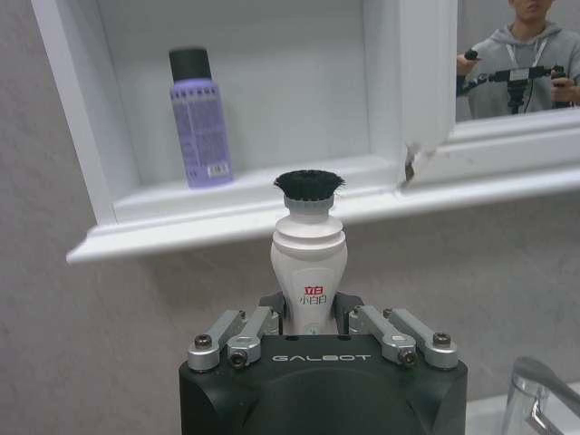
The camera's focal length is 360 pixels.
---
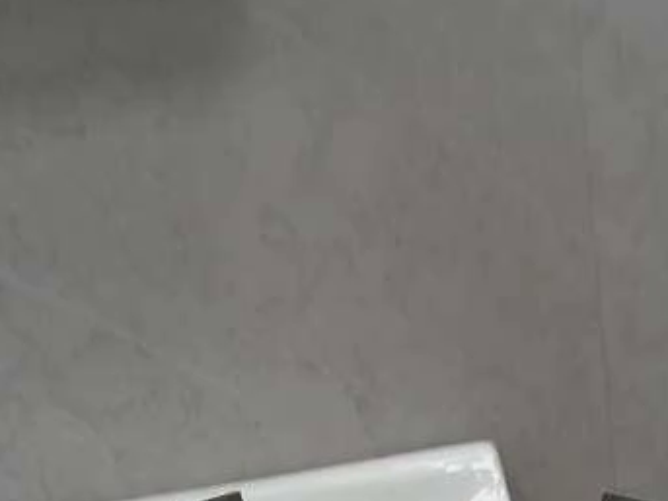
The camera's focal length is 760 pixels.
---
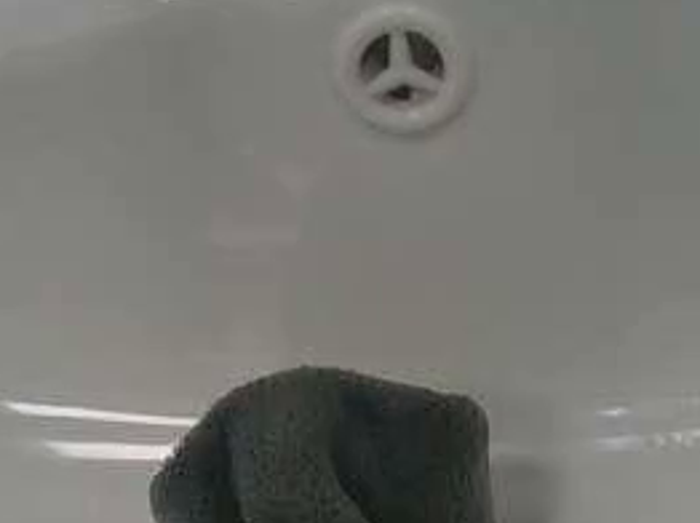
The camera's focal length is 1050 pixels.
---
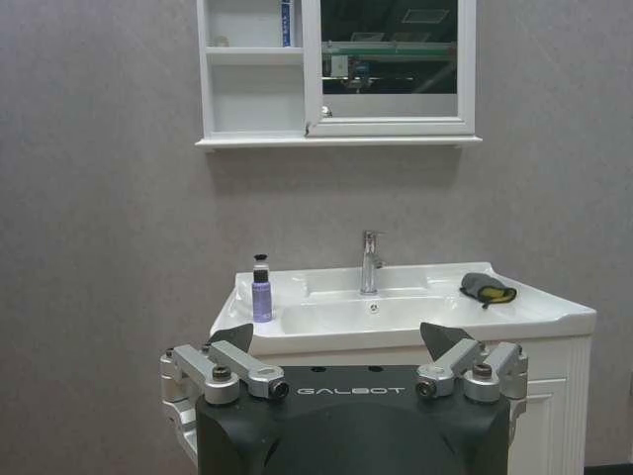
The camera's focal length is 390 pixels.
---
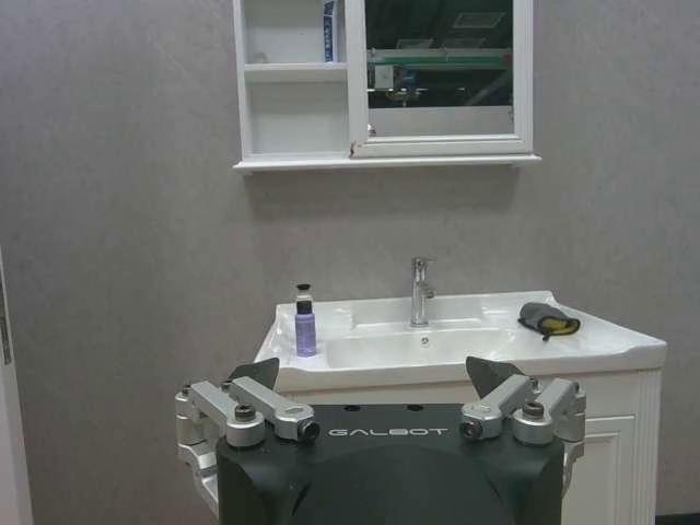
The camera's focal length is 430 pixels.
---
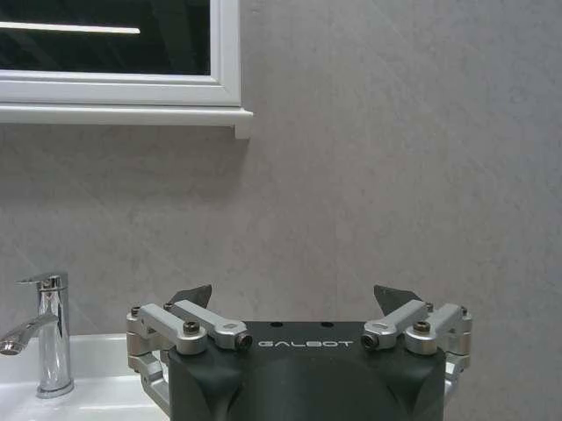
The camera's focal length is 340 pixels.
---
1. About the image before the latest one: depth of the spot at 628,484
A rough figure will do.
~61 cm
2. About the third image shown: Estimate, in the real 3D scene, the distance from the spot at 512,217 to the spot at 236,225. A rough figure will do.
~7 cm
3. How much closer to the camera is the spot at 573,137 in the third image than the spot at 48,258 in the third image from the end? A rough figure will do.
47 cm
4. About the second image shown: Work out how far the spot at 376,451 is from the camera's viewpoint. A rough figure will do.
~48 cm
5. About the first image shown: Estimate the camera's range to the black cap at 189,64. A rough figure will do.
~30 cm
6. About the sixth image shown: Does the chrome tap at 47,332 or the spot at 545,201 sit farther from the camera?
the spot at 545,201
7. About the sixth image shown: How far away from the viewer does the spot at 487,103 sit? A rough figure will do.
~74 cm
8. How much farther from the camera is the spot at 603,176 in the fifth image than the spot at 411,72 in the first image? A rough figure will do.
46 cm
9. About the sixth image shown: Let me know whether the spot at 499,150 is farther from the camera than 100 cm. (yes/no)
no
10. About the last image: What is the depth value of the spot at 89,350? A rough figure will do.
~59 cm
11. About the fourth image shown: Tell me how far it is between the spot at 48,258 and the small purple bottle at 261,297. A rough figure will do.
~42 cm
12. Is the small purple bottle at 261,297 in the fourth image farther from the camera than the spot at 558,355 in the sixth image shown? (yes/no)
no
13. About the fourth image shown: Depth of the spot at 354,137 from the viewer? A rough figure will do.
~71 cm
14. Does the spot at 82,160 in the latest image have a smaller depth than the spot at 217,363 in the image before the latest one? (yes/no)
yes
